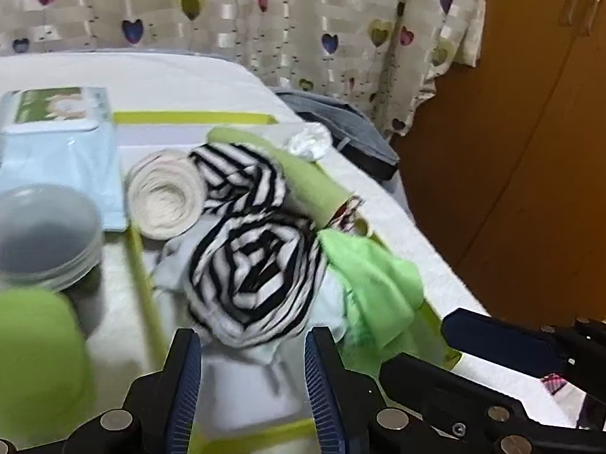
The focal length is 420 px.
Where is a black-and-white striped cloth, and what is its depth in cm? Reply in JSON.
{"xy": [251, 279], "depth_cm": 17.5}
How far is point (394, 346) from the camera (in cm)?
21.5
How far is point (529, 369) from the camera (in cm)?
13.9
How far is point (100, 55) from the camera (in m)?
0.53
